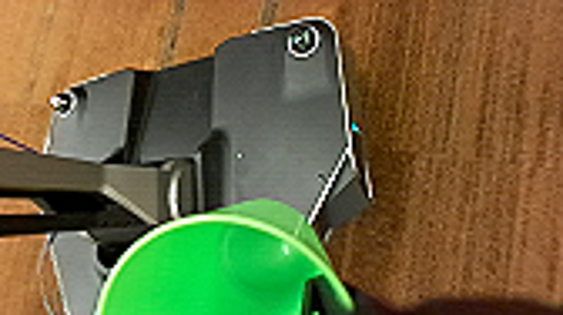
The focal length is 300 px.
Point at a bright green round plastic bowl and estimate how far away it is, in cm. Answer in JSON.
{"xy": [226, 263], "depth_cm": 17.4}
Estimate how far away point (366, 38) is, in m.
0.737
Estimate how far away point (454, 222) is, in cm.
62.3
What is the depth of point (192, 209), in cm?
46.5
